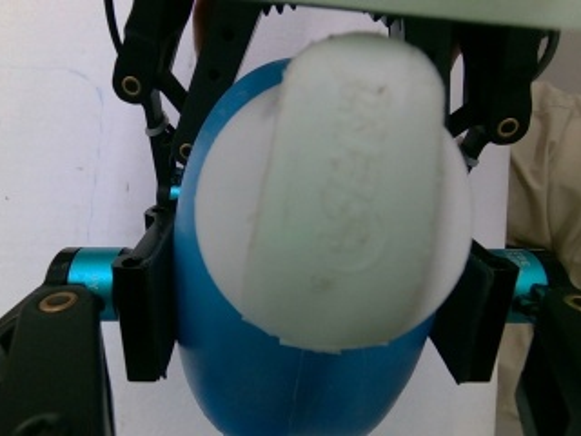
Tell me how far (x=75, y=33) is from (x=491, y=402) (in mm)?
407

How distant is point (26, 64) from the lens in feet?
0.94

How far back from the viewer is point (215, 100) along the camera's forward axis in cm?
10.1

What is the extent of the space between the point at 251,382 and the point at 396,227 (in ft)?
0.15

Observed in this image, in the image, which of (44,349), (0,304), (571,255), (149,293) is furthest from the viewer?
(571,255)

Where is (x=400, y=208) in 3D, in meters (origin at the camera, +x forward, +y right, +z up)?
(0.061, 0.017, 0.002)

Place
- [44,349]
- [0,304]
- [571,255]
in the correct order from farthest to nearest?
[571,255]
[0,304]
[44,349]

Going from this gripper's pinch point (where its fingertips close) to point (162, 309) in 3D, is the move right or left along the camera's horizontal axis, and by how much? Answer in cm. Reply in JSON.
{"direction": "left", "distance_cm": 3.0}

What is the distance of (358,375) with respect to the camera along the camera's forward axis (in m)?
0.08

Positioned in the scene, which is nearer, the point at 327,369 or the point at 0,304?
the point at 327,369

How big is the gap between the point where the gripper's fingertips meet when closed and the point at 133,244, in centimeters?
20.4

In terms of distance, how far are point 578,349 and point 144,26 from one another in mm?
108

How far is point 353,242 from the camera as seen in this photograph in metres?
0.06

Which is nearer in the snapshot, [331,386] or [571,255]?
[331,386]

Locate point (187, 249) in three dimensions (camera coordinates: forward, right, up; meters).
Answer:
(0.084, -0.022, -0.007)

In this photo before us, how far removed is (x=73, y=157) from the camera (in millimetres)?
284

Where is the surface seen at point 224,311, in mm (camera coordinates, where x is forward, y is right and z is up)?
(80, -14, -19)

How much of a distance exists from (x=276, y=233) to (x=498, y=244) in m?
0.27

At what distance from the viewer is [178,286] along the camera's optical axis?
88 mm

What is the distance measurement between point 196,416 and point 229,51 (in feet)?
0.85

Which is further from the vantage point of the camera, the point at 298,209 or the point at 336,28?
the point at 336,28

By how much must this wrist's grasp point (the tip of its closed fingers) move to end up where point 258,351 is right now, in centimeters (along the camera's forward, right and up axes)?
(-3.5, -0.8, -1.9)

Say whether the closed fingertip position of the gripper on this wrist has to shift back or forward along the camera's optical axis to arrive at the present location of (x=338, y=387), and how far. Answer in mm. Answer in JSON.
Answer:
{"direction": "back", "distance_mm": 31}

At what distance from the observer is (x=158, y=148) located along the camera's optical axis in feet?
0.39

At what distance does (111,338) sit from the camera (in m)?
0.28

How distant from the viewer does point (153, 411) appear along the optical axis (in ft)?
0.90

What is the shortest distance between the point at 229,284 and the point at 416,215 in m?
0.03
